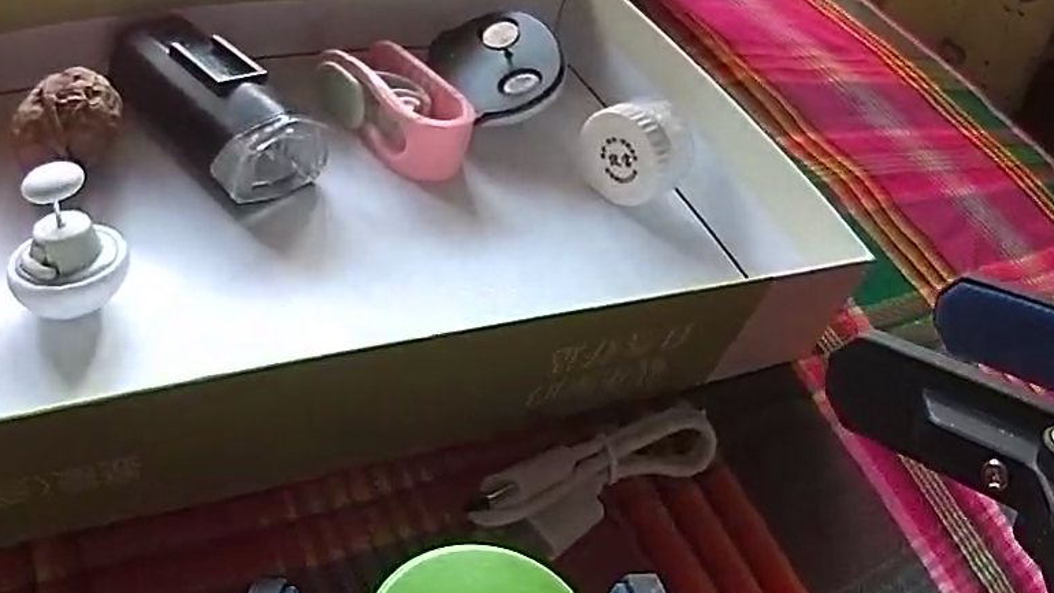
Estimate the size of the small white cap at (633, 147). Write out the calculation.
True size ≈ 2.7 cm
Opposite edges: (623, 102), (647, 202)
Apparent size = √((647 - 623)² + (202 - 102)²) = 103 px
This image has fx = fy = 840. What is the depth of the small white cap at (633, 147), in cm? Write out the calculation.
Distance = focal length · true size / apparent size = 840 · 2.7 / 103 = 22.0 cm
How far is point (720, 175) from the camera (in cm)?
21.5
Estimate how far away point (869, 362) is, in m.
0.13
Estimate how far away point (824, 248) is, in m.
0.19
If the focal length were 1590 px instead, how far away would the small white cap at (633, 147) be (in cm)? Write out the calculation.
Distance = focal length · true size / apparent size = 1590 · 2.7 / 103 = 41.7 cm
